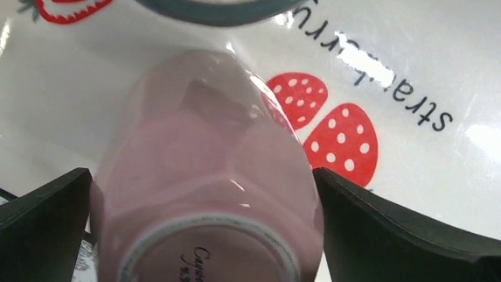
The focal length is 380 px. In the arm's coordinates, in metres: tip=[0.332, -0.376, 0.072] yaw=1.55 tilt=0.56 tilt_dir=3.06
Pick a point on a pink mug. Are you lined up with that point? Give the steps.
Pink mug: at (204, 129)
Spot straight below the gripper: (203, 171)
Offset right in the picture: about -0.001 m
Offset up in the picture: about 0.030 m
Picture right, in the arm's axes = (cos(yaw), sin(yaw)) = (cos(1.55), sin(1.55)) = (0.021, 1.000)
Picture up, in the arm's axes = (-sin(yaw), cos(yaw)) = (-1.000, 0.021)
Move = offset right * picture right + offset up * picture up = -0.001 * (0.021, 1.000) + 0.030 * (-1.000, 0.021) = (-0.030, 0.000) m
Target = tip + move = (0.332, -0.376) + (-0.030, 0.000) = (0.302, -0.376) m
Length of the move = sqrt((-0.030)^2 + 0.000^2) = 0.030 m
Lined up (within 0.02 m)? 0.030 >= 0.02, so no
